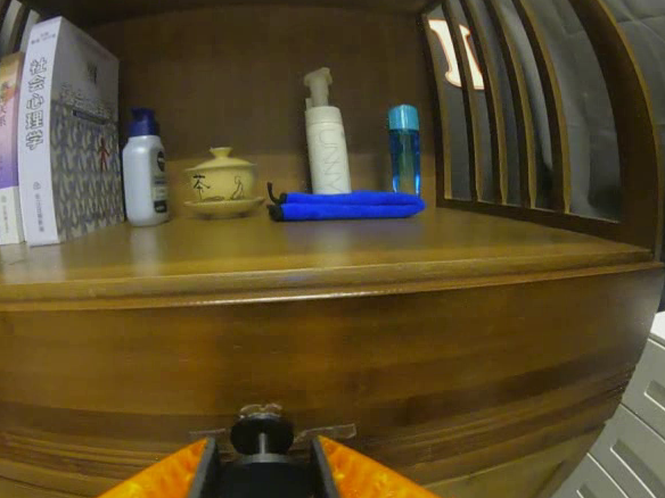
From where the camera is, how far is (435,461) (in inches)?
6.66

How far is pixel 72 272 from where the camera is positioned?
0.14 meters

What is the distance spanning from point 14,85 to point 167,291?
33.0 centimetres

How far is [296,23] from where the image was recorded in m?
0.43

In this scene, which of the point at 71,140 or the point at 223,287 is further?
the point at 71,140

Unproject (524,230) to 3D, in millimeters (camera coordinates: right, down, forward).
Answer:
(151, -20, 265)

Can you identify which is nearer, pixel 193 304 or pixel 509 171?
pixel 193 304

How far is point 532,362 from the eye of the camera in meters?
0.17

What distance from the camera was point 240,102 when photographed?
0.44 meters

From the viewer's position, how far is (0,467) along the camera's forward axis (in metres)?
0.11

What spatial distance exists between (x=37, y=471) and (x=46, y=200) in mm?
232

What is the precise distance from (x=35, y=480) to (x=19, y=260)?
0.532 feet

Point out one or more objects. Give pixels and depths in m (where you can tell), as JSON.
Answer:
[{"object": "slim blue bottle", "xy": [403, 147], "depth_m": 0.399}, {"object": "tall white pump bottle", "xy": [327, 135], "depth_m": 0.392}, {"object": "saucer", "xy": [223, 210], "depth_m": 0.353}, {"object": "dark cap", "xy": [145, 124], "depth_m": 0.316}, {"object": "countertop", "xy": [252, 254]}, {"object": "folded blue cloth", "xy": [346, 205], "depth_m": 0.329}]

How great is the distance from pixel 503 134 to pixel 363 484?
386mm

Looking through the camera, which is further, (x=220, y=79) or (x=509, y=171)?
(x=220, y=79)

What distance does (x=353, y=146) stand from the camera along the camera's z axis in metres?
0.48

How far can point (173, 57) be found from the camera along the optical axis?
409mm

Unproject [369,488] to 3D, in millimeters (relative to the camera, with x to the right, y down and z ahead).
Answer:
(16, 84, 93)
